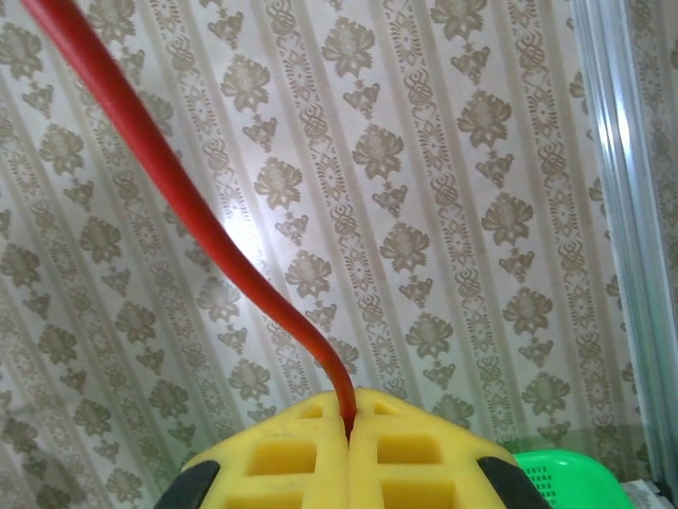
How far does the camera sit from the surface at 316,454 in cm? -> 7.1 centimeters
Depth to the surface at 25,147, please. (in cm) -> 58.1 centimeters
please estimate depth for the surface at 424,397
(in cm) -> 62.1 centimeters
Quick one: depth of the surface at 571,413 in cm? -> 60.8 centimeters
Where along the depth axis is the surface at 22,284, counting from the camera in cm? -> 63.0 centimeters
Estimate the camera's range to the surface at 459,401. (in cm) -> 61.8 centimeters
I want to know how far the surface at 59,106 is from the camera. (in cm) -> 56.4 centimeters
